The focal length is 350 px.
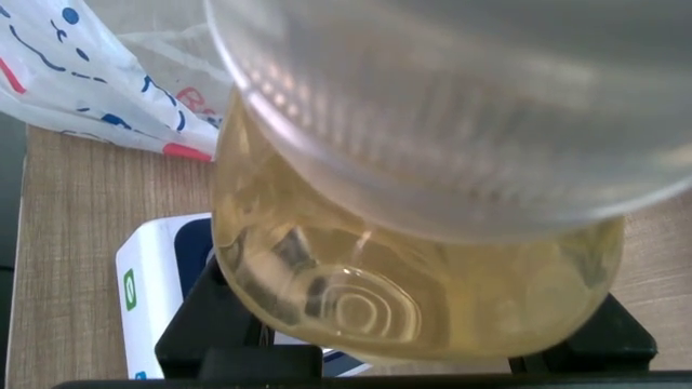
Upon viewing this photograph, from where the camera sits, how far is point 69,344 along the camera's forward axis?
170mm

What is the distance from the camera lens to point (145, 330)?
0.512 ft

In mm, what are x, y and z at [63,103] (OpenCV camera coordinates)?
(-152, -48, 187)

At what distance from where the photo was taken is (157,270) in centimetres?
15.7

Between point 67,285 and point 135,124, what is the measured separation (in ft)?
0.301

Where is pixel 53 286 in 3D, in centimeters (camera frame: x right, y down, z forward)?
(-14.7, 4.8, 17.5)

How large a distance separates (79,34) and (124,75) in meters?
0.022

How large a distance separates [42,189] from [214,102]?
12.4 centimetres

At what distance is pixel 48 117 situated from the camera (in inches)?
7.53

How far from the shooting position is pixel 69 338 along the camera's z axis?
171 mm

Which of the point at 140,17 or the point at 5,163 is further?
the point at 140,17

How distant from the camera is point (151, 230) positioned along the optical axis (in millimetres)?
162

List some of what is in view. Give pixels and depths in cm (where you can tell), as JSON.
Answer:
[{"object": "bottle", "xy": [421, 195]}, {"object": "scanner", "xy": [162, 292], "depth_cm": 15.4}]

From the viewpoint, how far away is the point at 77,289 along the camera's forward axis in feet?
0.590

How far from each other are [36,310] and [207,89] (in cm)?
17.5

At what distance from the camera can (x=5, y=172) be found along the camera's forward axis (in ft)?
0.632
